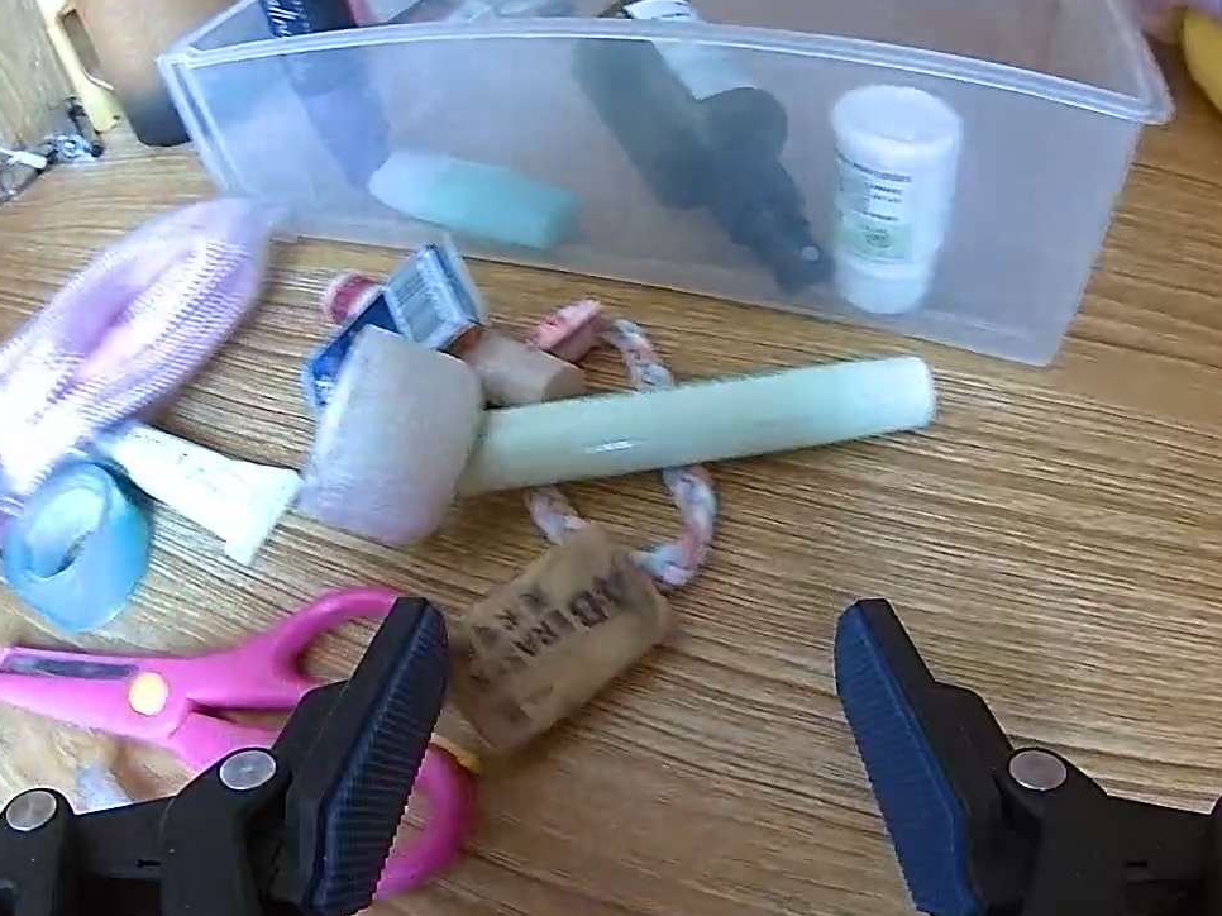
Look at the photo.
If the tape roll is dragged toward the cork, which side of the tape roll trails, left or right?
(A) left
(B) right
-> (A)
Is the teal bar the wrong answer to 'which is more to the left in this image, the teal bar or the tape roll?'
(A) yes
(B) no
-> (A)
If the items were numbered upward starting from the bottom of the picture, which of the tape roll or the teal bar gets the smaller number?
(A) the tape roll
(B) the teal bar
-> (A)
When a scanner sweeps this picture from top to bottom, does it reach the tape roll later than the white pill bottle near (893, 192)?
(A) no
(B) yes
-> (B)
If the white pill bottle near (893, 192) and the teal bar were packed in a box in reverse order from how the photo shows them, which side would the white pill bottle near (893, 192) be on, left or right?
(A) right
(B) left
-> (B)
